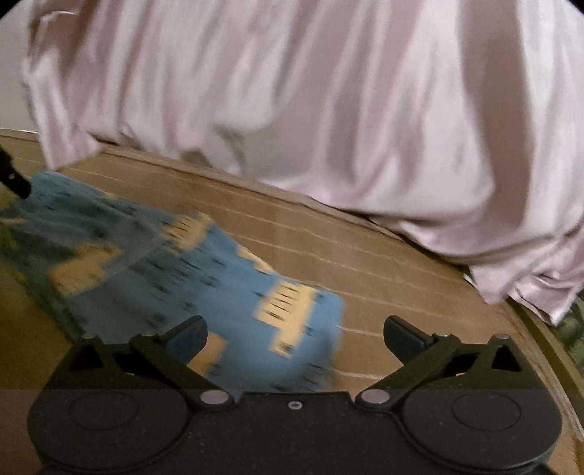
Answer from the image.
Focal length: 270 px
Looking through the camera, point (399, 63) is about 39.7 centimetres away.
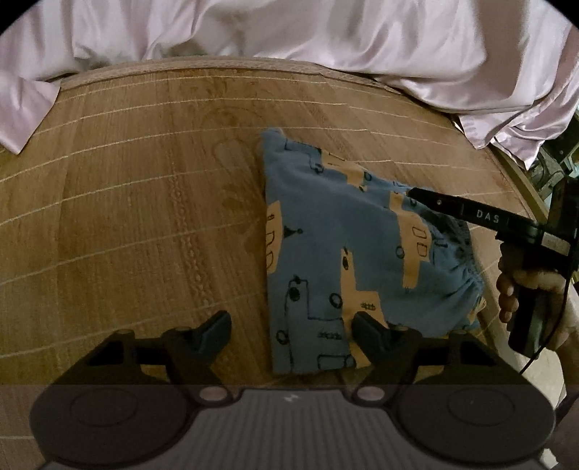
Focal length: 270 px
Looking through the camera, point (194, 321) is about 15.1 centimetres away.
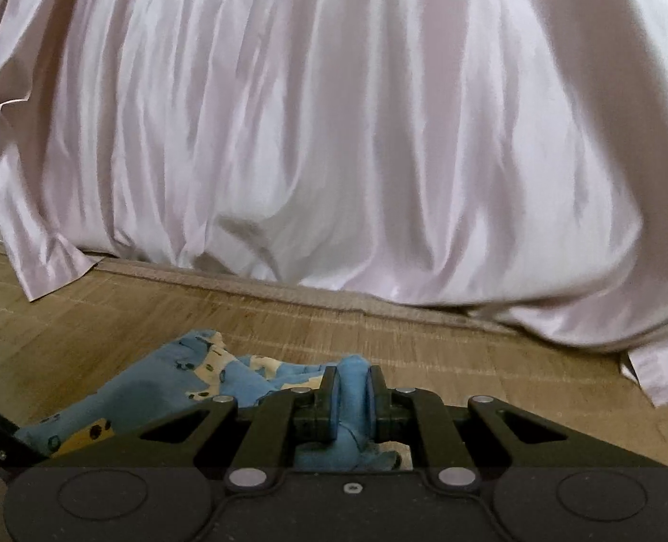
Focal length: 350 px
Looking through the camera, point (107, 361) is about 28.7 centimetres away.
